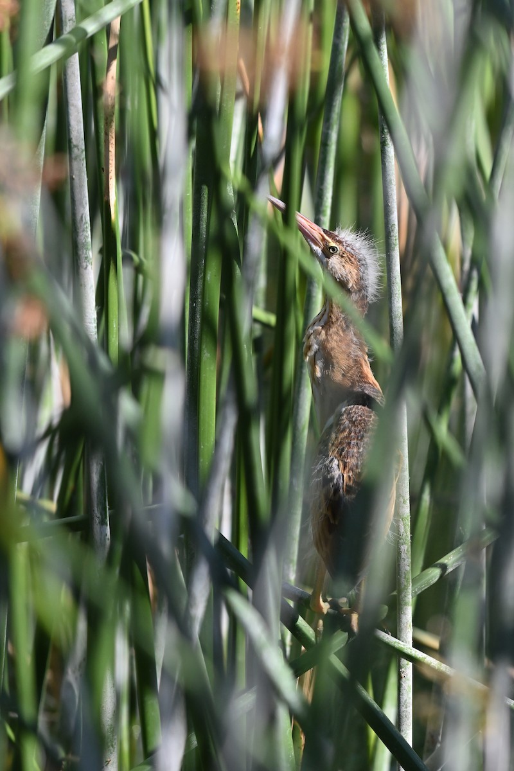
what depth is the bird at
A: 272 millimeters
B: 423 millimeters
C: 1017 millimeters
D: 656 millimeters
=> D: 656 millimeters
